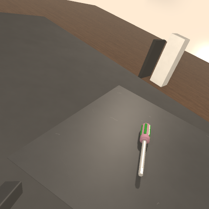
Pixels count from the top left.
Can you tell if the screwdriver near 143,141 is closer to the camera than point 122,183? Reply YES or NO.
NO
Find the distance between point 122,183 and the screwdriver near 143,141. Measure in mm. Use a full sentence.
The direct distance between point 122,183 and the screwdriver near 143,141 works out to 80 millimetres.
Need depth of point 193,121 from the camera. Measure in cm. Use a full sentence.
The camera is separated from point 193,121 by 40 centimetres.
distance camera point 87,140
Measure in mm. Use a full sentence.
The camera sees point 87,140 at a depth of 276 millimetres.
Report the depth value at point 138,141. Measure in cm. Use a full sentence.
The camera sees point 138,141 at a depth of 30 centimetres.
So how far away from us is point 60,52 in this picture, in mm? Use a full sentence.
The camera sees point 60,52 at a depth of 497 millimetres.
